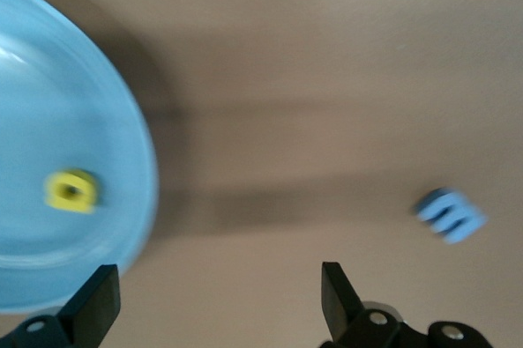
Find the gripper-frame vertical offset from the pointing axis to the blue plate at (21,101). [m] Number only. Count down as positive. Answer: -0.081
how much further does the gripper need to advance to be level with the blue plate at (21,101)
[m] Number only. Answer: 0.025
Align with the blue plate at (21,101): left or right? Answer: left
